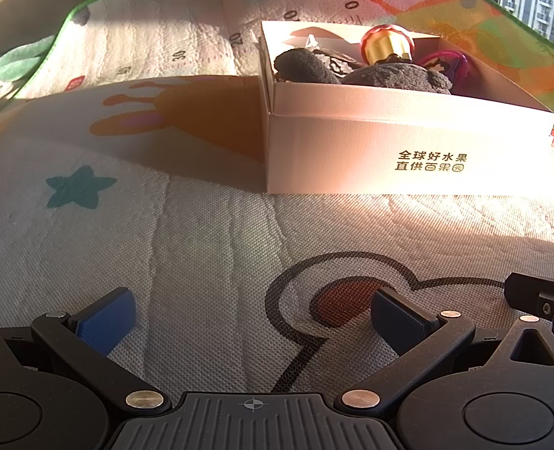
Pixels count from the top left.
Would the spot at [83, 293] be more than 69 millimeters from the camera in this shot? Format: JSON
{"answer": true}
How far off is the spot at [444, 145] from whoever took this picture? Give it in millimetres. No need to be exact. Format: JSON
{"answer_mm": 198}
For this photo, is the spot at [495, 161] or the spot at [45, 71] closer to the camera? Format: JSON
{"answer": "spot at [495, 161]"}
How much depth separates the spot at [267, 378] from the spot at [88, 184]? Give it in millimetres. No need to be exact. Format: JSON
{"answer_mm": 72}
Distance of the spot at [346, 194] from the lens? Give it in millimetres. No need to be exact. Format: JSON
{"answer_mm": 221}
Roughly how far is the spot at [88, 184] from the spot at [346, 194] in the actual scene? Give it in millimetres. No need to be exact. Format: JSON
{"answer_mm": 159}
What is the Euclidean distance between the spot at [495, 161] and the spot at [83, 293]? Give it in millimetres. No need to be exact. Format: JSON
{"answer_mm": 248}
